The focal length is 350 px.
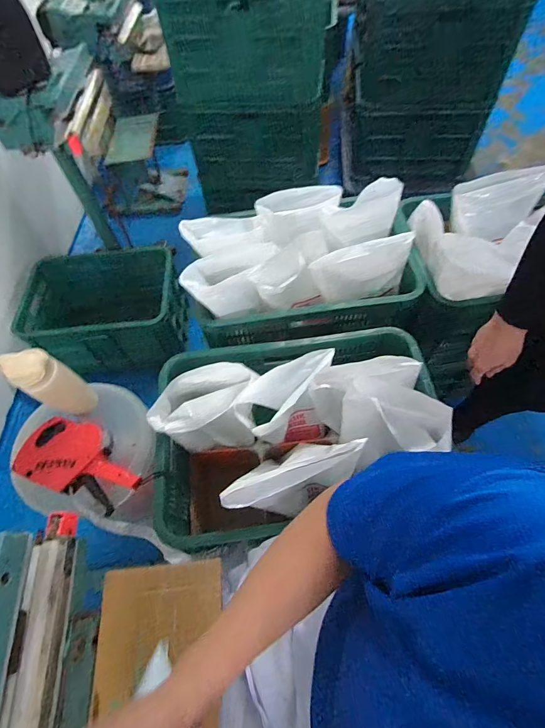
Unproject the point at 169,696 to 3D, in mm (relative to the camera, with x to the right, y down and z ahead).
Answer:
(-75, 244, 261)

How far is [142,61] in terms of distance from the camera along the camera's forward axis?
1.390 meters

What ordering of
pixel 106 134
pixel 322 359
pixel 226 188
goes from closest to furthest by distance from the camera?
pixel 322 359 → pixel 106 134 → pixel 226 188

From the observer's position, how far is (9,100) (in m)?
0.954

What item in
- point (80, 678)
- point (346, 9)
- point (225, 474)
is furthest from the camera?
point (346, 9)

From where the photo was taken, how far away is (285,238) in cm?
80.5

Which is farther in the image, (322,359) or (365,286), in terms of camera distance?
(365,286)

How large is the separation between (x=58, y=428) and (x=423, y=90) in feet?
5.099

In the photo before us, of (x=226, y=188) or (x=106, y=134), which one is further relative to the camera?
(x=226, y=188)

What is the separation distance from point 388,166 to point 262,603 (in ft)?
5.139

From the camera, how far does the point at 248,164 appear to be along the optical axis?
1460 millimetres

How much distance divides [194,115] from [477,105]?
101.3cm

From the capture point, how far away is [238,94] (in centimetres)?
130.1

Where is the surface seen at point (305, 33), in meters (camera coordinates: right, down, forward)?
(0.110, -1.100, 1.182)

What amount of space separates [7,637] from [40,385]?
1.114 ft

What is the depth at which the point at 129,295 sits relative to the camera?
1.572m

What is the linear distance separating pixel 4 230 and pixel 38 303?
0.311m

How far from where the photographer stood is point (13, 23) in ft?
2.819

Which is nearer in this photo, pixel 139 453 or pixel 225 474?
pixel 139 453

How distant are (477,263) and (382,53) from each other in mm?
1026

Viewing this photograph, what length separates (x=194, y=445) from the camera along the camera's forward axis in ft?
2.459

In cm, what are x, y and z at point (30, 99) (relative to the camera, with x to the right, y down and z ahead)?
(-65.6, -71.6, 96.2)

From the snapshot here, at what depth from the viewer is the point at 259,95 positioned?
4.285 ft
